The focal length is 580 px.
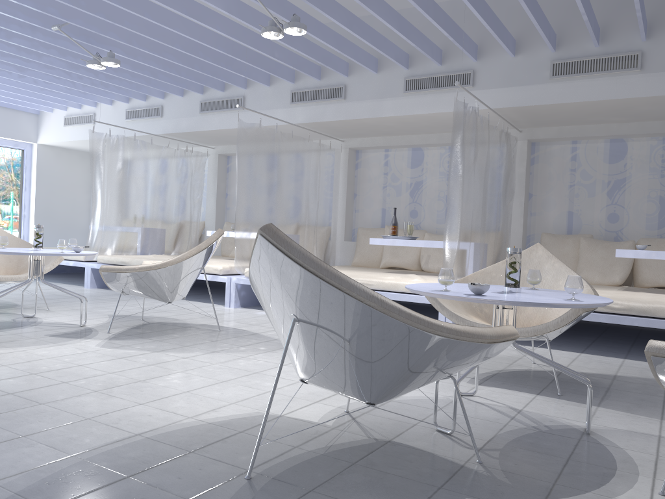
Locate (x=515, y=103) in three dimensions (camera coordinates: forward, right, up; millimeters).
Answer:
(5229, 1666, 1324)

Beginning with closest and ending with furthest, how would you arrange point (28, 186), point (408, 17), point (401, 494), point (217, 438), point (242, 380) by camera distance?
1. point (401, 494)
2. point (217, 438)
3. point (242, 380)
4. point (408, 17)
5. point (28, 186)

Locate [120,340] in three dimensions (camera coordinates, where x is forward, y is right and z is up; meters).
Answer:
(3.71, -1.37, -0.59)

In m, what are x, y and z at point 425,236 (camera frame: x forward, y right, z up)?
(6.64, 1.07, 0.15)

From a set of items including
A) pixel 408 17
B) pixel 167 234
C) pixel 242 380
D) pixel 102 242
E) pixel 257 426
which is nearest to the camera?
pixel 257 426

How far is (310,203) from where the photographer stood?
22.1 feet

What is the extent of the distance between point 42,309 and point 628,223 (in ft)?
18.3

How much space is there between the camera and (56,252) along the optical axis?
4.02 m

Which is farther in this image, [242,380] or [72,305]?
[72,305]

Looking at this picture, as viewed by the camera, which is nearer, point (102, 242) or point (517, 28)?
point (517, 28)

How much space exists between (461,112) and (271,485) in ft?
11.7

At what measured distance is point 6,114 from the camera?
8.66 metres

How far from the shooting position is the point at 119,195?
7094mm

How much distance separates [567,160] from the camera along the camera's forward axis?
612cm

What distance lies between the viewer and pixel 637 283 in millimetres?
5478

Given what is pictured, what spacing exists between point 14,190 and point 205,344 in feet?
28.5

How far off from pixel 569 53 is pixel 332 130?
2769 millimetres

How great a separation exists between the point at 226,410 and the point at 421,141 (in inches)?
199

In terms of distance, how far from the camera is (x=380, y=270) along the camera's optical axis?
6332mm

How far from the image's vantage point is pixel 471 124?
4.74 m

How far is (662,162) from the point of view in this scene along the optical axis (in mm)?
5665

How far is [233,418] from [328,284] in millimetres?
928
